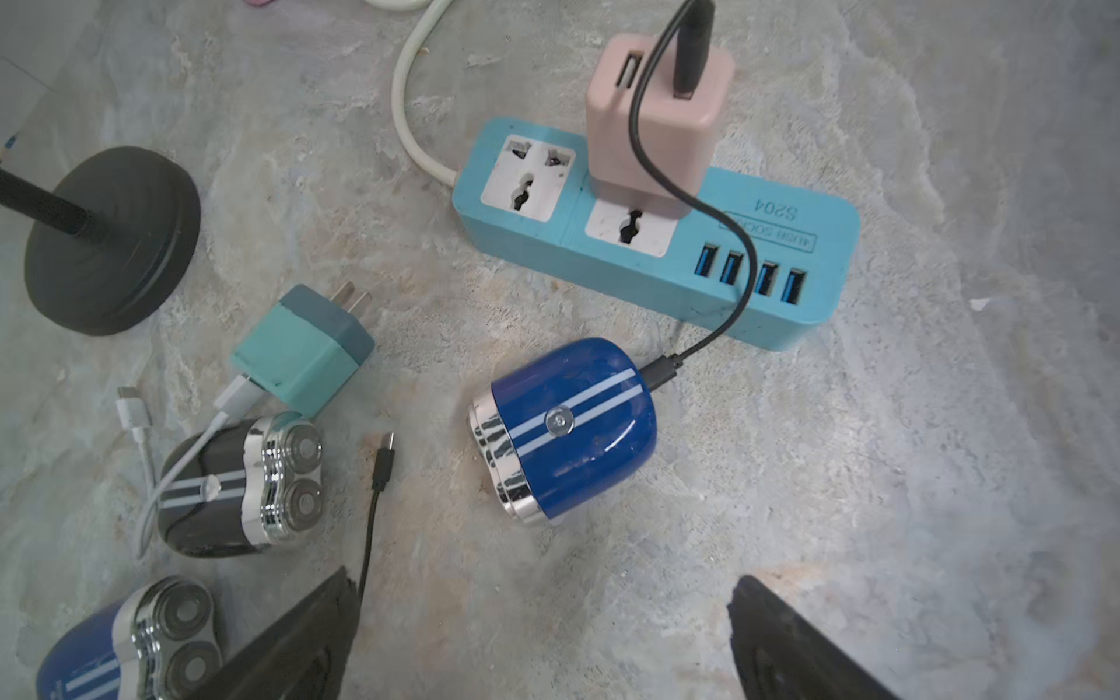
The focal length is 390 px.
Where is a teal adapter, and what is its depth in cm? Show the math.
Pixel: (309, 343)
Opposite edges: (268, 391), (357, 290)
Apparent size = sqrt((357 - 268)**2 + (391 - 290)**2) = 135 px
True size ~ 6.2 cm
Distance = focal length * true size / apparent size = 390 * 6.2 / 135 = 17.9 cm
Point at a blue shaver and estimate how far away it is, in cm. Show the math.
Pixel: (562, 421)
Opposite edges: (487, 467), (648, 386)
Apparent size = sqrt((648 - 487)**2 + (467 - 386)**2) = 180 px
True size ~ 6.6 cm
Distance = focal length * true size / apparent size = 390 * 6.6 / 180 = 14.3 cm
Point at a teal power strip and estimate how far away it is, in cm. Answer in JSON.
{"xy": [802, 227], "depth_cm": 14.5}
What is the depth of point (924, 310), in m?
0.16
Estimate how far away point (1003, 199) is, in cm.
16.5
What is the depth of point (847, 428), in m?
0.15
